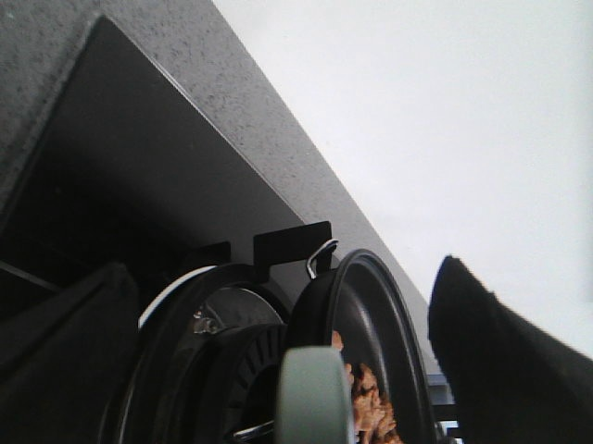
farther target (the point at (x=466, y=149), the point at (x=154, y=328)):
The point at (x=466, y=149).
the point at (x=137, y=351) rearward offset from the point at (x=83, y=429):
4.1 in.
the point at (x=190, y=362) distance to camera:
8.1 in.
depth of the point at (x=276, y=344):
8.6 in.
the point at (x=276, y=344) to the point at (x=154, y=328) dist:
2.3 in.
